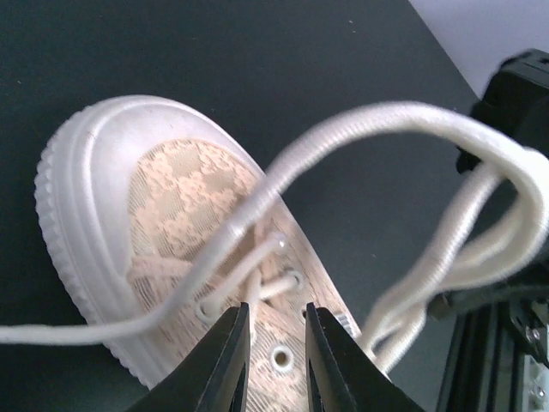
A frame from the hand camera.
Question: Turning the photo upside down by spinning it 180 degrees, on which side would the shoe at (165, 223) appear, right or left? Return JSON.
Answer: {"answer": "right"}

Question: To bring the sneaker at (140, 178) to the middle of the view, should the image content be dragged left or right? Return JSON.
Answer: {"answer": "right"}

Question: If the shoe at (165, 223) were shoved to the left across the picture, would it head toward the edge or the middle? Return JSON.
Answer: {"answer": "the edge"}

